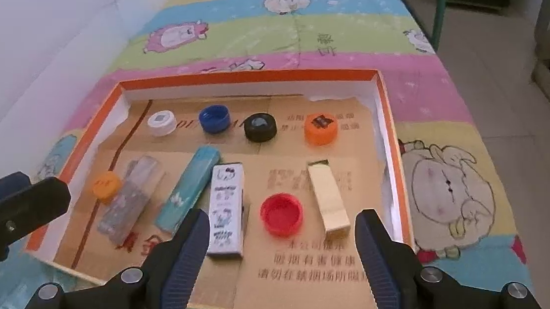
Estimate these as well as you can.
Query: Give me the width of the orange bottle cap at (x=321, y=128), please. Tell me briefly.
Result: Approximately 2.9 cm.
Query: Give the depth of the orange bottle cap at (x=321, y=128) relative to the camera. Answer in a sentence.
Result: I'd estimate 26.5 cm.
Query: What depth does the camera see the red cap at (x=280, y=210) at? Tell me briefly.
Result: Approximately 22.1 cm.
